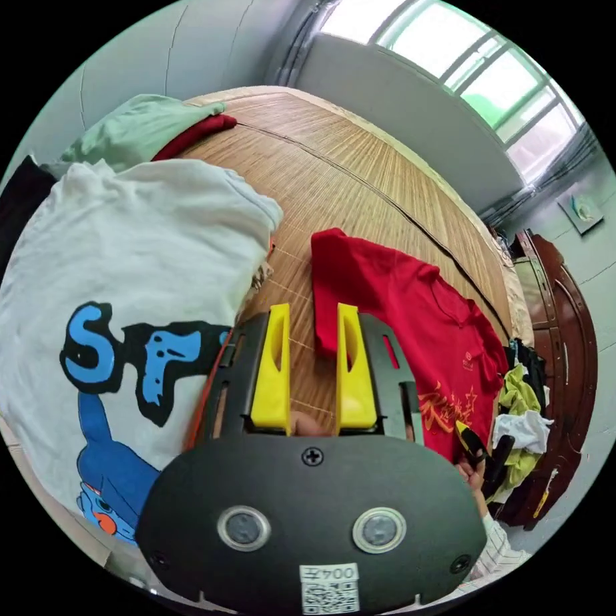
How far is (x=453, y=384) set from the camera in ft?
1.142

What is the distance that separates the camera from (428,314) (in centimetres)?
37.2

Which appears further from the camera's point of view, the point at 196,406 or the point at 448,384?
the point at 448,384

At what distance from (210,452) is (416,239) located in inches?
23.71

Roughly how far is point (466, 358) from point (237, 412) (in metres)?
0.586

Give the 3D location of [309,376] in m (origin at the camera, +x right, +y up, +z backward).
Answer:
(0.002, -0.097, -0.254)

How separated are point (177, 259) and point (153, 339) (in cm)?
6.9

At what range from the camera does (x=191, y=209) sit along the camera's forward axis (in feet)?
0.498

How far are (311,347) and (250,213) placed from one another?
190mm

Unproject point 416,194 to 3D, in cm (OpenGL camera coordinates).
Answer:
(44.1, 46.4, -60.8)

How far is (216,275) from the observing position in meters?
0.139

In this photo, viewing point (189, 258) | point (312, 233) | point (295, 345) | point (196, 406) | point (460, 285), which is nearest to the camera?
point (196, 406)

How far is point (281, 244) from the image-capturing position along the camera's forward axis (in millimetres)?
301

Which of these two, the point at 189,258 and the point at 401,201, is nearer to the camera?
the point at 189,258

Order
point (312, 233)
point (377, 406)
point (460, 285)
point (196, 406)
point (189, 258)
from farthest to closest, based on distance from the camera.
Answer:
1. point (460, 285)
2. point (312, 233)
3. point (189, 258)
4. point (196, 406)
5. point (377, 406)

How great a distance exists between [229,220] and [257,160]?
324 mm

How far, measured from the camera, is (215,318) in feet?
0.416

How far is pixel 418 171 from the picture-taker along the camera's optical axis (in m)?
0.777

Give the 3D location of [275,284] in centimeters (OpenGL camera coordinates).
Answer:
(-4.8, 3.5, -27.6)

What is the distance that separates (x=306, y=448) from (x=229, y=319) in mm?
108

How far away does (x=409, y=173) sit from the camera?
0.689 m

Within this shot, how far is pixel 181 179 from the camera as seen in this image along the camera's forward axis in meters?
0.148

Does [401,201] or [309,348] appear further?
[401,201]
